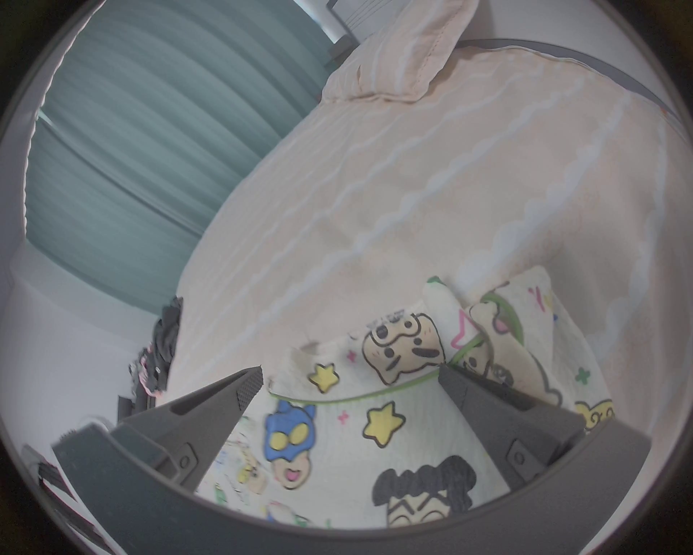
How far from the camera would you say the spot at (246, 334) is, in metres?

0.211 m

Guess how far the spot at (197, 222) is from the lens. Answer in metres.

1.298 m

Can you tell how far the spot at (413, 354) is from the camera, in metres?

0.096 m

